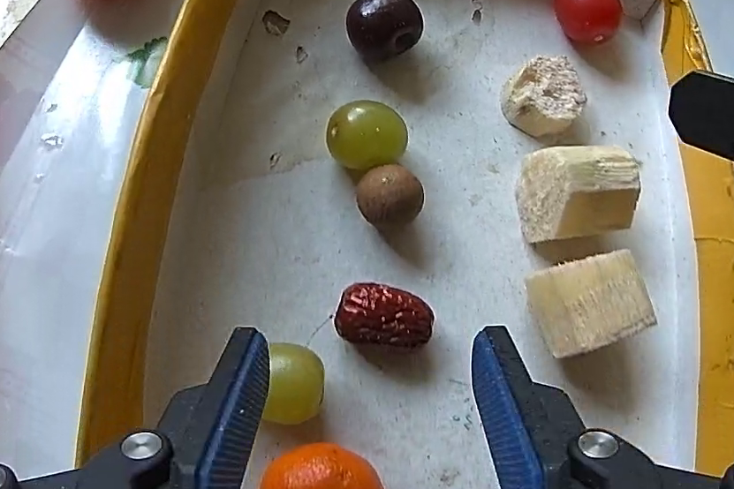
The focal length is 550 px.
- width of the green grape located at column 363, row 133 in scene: 2.6 centimetres
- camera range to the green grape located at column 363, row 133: 17.4 centimetres
